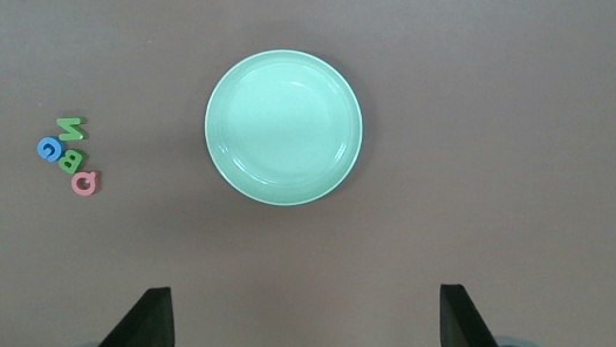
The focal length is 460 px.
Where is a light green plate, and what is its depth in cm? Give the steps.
Location: (282, 127)
Edges: (205, 127), (361, 127)
Size in the image = 361 - 205 = 156 px
True size ≈ 19.7 cm
Depth = focal length * true size / size in the image = 460 * 19.7 / 156 = 58.1 cm
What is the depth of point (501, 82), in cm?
58.3
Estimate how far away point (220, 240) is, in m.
0.62
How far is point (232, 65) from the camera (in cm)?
58.4
